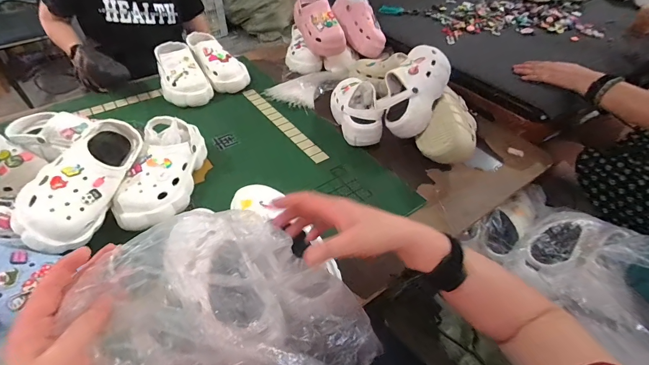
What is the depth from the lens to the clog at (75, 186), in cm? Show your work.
Edge pixels: (138, 131), (24, 244)
Real size across the view ≈ 28.3 cm
Apparent size = √((138 - 24)² + (244 - 131)²) = 161 px
Focal length ≈ 330 px
Distance = focal length · real size / apparent size = 330 · 28.3 / 161 = 58.0 cm
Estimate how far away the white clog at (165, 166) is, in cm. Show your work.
Edge pixels: (179, 118), (129, 231)
Real size across the view ≈ 24.3 cm
Apparent size = √((179 - 129)² + (231 - 118)²) = 124 px
Distance = focal length · real size / apparent size = 330 · 24.3 / 124 = 64.7 cm
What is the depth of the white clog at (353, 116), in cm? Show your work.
Edge pixels: (356, 77), (356, 146)
Real size across the view ≈ 18.1 cm
Apparent size = 146 - 77 = 69 px
Distance = focal length · real size / apparent size = 330 · 18.1 / 69 = 86.6 cm
